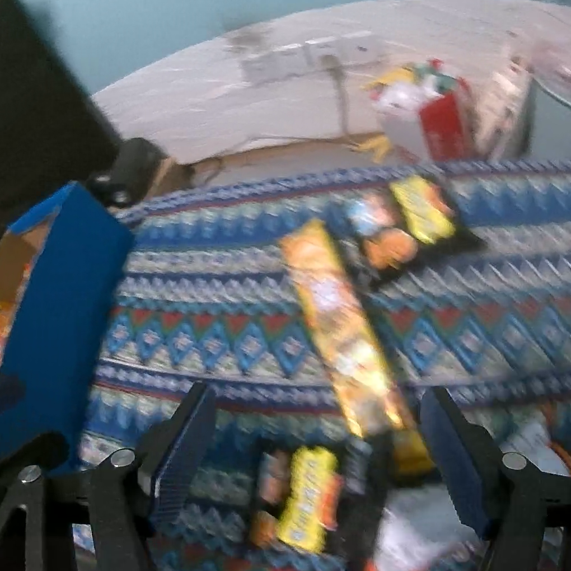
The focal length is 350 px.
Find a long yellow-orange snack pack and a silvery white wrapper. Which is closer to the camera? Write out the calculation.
Long yellow-orange snack pack: at (337, 322), depth ~ 25.1 cm
Silvery white wrapper: at (410, 551), depth ~ 14.3 cm
Depths: 14.3 < 25.1
Answer: silvery white wrapper
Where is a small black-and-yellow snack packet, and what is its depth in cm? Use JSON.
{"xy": [309, 500], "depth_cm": 18.0}
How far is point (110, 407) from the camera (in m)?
0.275
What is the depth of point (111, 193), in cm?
83.7
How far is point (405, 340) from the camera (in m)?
0.265
